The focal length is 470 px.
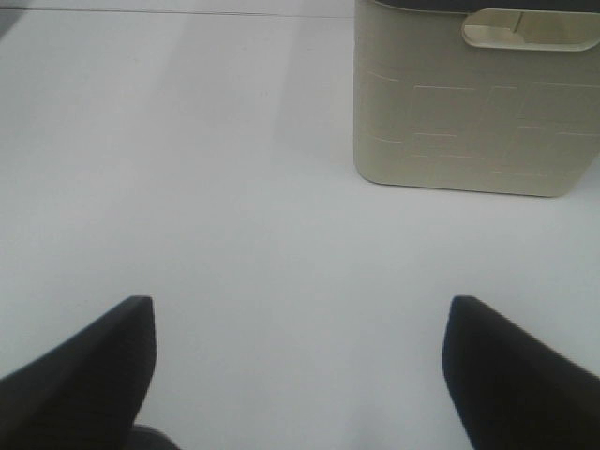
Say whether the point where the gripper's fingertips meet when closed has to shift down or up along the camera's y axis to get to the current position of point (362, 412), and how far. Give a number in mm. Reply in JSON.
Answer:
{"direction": "down", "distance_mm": 113}

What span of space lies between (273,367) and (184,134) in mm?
282

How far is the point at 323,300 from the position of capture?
390 mm

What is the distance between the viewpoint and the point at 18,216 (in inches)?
17.65

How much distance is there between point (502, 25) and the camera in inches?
20.74

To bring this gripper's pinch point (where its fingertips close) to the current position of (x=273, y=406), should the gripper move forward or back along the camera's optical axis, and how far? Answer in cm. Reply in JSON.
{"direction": "forward", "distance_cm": 21.8}

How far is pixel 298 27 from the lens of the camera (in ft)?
2.157

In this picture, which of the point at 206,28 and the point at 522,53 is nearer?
the point at 522,53

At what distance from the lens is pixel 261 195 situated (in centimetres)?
46.3

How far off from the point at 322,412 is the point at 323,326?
0.212ft

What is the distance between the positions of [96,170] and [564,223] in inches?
18.11

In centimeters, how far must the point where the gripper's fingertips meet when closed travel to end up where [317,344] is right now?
25.8

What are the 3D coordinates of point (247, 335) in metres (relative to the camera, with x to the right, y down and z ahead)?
(-0.042, 0.100, 0.371)

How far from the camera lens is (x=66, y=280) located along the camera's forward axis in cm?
40.3

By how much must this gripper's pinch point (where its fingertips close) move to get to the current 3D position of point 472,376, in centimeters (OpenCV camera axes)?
(3.8, 0.6, -1.5)

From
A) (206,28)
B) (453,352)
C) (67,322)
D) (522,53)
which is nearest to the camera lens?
(453,352)

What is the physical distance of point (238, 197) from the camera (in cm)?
46.1

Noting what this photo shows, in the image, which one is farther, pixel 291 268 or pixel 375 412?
pixel 291 268

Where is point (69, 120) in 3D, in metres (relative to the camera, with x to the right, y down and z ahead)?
(-0.261, -0.100, 0.535)

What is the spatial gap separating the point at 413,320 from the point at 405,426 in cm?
8.1

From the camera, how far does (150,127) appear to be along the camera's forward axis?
0.527 m

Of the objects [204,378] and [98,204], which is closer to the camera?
[204,378]

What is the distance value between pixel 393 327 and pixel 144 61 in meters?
0.459

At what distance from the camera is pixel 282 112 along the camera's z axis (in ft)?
1.781

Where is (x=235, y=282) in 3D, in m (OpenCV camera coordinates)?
(-0.055, 0.063, 0.401)

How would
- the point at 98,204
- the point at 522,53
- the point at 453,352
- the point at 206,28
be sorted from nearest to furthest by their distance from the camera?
the point at 453,352 < the point at 522,53 < the point at 98,204 < the point at 206,28

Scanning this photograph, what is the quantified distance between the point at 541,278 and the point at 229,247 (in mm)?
270
